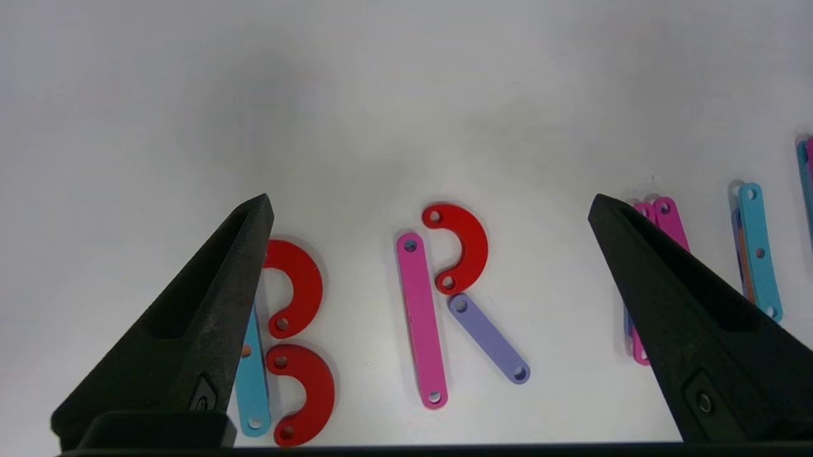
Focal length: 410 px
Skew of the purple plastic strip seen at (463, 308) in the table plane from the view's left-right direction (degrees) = 49°
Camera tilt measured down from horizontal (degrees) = 82°
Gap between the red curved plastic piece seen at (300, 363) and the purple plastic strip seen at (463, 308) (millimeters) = 98 mm
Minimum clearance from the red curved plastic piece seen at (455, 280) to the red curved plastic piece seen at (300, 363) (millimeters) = 98 mm
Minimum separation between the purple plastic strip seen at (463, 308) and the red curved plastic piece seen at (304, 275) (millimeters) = 94 mm
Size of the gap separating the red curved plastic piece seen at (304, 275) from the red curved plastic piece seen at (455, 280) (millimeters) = 83 mm
